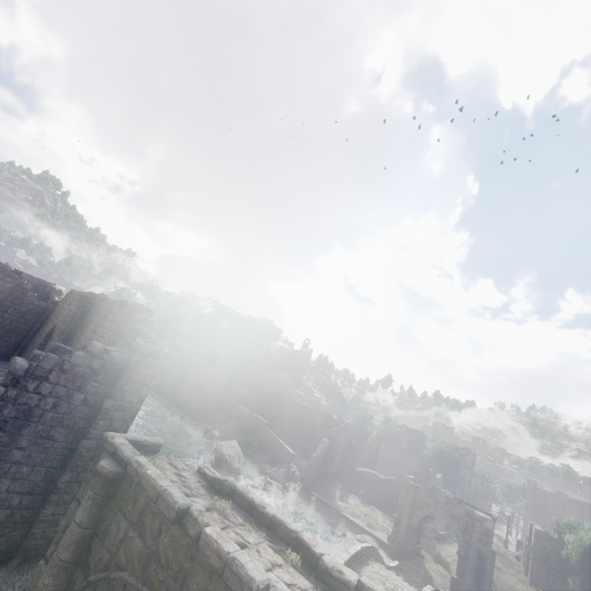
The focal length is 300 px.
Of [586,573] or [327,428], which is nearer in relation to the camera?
[586,573]

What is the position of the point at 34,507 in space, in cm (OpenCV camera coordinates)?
(-852, 693, 966)

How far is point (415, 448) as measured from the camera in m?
76.4

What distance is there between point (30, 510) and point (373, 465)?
5074 centimetres

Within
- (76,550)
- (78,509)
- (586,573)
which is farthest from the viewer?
(586,573)

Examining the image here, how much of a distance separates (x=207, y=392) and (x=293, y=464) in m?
17.0

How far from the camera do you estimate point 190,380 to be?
48094 millimetres

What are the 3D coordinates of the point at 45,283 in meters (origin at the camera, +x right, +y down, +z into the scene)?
(-26.90, -1.34, 31.83)

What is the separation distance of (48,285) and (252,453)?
30031 millimetres

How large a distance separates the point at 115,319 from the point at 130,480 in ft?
33.2

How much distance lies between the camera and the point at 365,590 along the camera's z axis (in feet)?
17.5

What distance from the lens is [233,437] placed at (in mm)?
41531

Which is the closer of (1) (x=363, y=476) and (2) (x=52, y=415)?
(2) (x=52, y=415)

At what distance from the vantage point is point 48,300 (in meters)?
27.5

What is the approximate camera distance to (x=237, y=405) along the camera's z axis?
47.9 metres

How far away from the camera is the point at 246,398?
2135 inches

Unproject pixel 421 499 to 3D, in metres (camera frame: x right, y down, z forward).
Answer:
(12.16, 19.65, 28.52)

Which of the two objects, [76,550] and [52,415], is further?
[52,415]

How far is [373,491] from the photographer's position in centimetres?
4022

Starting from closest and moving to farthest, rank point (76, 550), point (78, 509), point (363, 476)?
point (76, 550) → point (78, 509) → point (363, 476)

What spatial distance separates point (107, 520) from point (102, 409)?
5252mm

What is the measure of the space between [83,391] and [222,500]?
6867 millimetres

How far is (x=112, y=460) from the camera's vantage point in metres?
7.06
